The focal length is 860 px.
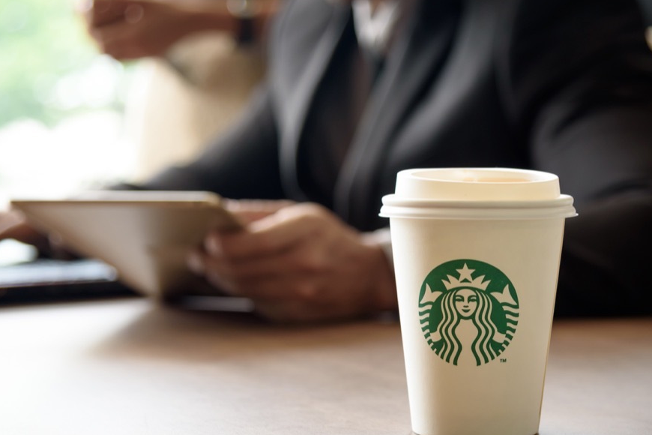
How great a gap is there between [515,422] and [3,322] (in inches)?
27.1

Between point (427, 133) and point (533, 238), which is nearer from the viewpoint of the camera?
point (533, 238)

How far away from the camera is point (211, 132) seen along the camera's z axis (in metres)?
2.21

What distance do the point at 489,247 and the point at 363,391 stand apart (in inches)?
8.0

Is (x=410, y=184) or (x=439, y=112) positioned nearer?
(x=410, y=184)

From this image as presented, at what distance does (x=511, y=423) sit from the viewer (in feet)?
1.72

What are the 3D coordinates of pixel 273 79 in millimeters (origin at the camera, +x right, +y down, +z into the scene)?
(-125, -327, 2034)

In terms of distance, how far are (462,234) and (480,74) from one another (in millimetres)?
861

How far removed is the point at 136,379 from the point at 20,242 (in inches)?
29.9

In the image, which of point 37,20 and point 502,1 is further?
point 37,20

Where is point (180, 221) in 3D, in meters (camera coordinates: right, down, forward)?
(-0.16, 0.00, 0.92)

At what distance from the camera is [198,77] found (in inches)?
84.8

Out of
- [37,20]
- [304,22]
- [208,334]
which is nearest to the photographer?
[208,334]

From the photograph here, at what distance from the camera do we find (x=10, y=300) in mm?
1138

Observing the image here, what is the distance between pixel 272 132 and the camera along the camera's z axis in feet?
6.62

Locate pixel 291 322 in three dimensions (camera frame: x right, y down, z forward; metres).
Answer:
(-0.04, 0.12, 1.01)

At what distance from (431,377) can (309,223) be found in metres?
0.51

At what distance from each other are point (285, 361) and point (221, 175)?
1177mm

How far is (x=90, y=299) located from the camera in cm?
117

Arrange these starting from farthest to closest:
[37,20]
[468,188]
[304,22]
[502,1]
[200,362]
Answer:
[37,20] > [304,22] > [502,1] > [200,362] > [468,188]

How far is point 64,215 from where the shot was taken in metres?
0.95

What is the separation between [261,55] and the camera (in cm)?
218

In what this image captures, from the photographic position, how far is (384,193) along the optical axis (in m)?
1.44
